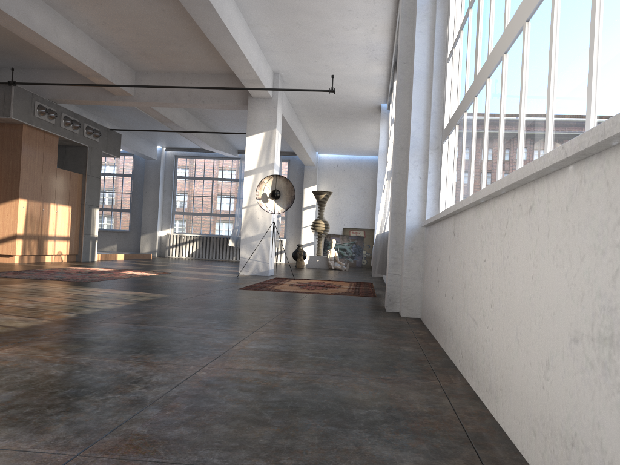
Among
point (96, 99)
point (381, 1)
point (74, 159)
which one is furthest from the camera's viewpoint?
point (74, 159)

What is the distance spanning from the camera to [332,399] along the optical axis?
6.86 ft

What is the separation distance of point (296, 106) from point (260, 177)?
3.16m

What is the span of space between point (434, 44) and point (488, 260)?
3.27m

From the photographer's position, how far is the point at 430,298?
4.17 metres

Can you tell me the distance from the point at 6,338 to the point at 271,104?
323 inches

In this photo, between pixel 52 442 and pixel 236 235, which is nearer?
pixel 52 442

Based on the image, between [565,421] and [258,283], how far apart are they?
7104 mm

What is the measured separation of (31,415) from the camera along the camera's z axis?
5.69ft

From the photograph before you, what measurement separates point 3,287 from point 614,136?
20.5 feet

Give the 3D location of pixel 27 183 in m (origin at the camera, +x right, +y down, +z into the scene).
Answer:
(-6.05, -1.20, 10.62)

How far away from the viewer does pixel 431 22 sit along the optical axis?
16.1 feet

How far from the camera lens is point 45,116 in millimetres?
10886

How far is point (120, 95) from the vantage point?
10.8 meters

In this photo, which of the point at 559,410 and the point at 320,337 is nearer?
the point at 559,410

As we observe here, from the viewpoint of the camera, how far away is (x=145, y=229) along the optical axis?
63.7 feet

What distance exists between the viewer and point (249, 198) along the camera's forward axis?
10.5 metres

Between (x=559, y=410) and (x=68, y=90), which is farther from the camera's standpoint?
(x=68, y=90)

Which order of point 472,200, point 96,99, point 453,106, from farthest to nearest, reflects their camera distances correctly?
point 96,99
point 453,106
point 472,200

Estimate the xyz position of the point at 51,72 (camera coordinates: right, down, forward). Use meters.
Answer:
(-5.76, -3.50, 10.96)

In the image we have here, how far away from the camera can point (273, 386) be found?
88.1 inches

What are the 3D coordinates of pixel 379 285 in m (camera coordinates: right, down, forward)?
(0.81, 0.72, 9.30)

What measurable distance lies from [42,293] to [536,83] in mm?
5047
